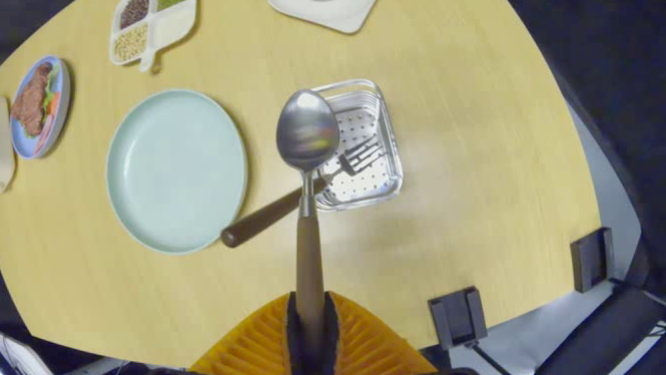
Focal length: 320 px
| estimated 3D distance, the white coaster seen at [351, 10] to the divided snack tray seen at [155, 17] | 11.3 inches |
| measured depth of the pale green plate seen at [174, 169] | 13.8 inches |
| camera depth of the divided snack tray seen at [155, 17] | 13.9 inches |
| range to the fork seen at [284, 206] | 8.2 inches |
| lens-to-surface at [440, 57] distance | 12.6 inches |
